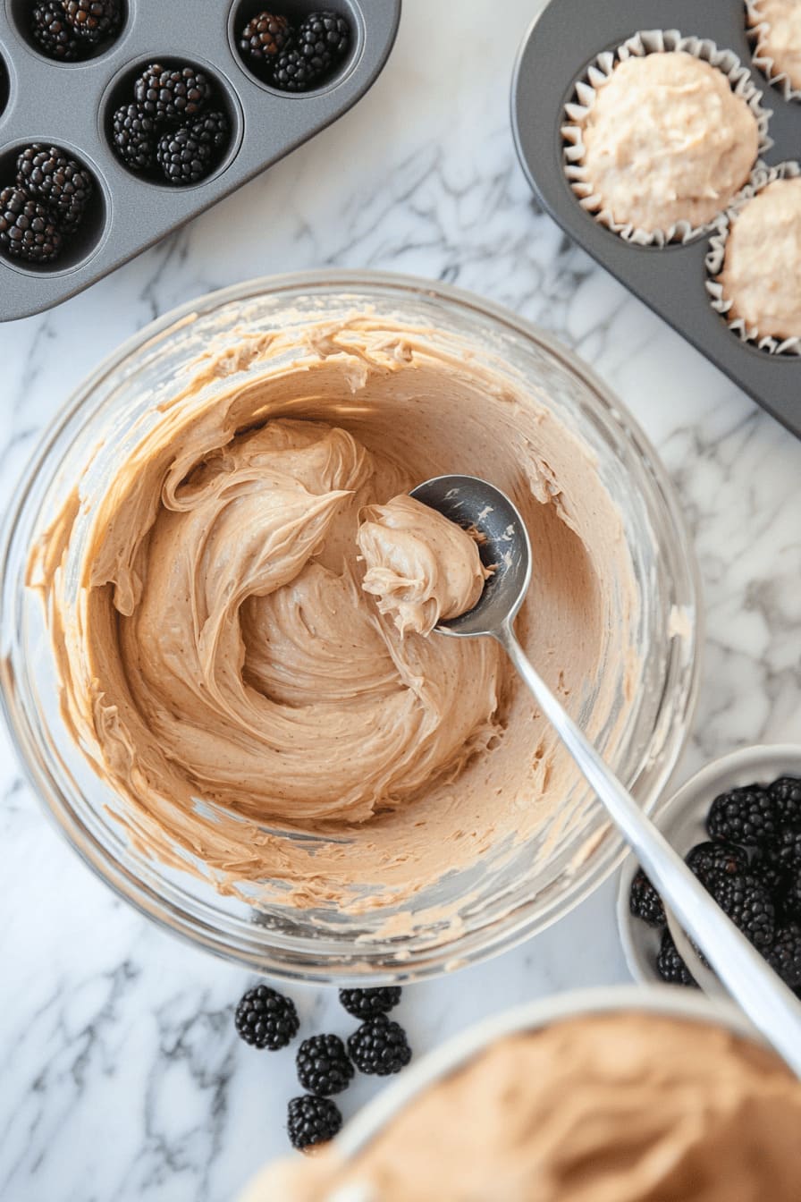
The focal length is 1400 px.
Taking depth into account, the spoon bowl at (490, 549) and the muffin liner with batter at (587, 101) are 16.1 cm apart.
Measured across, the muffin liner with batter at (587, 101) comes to 6.9 cm.
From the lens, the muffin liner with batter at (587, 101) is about 48.9 cm away.
